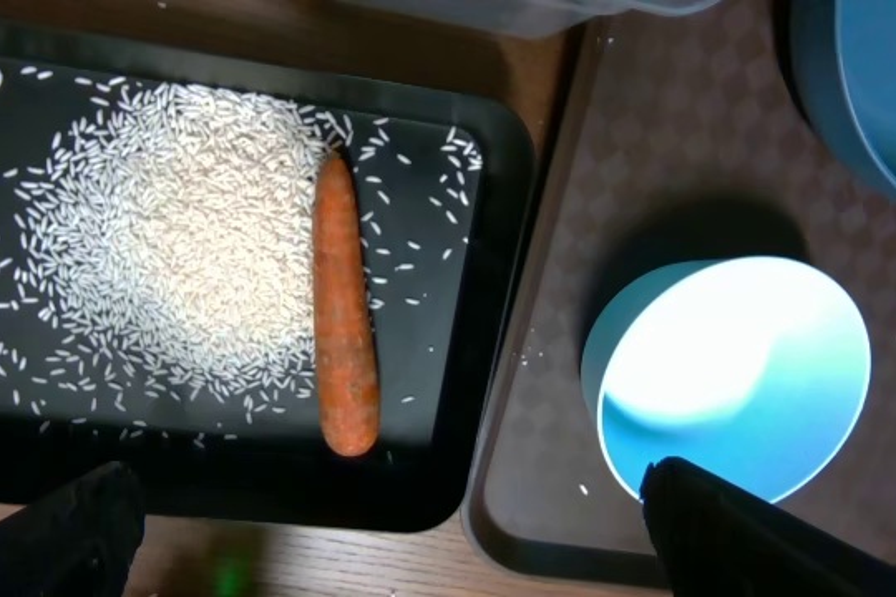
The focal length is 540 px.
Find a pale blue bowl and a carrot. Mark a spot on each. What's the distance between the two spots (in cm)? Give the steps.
Pale blue bowl: pixel (737, 332), depth: about 26.3 cm
Carrot: pixel (345, 364), depth: about 23.0 cm
Offset in the image plane: about 19.0 cm
Depth offset = 26.3 - 23.0 = 3.3 cm
Total distance = sqrt(offset in the image plane^2 + depth offset^2) = sqrt(19.0^2 + 3.3^2) = 19.3 cm
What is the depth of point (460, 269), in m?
0.248
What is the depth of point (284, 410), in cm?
26.0
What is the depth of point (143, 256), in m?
0.233
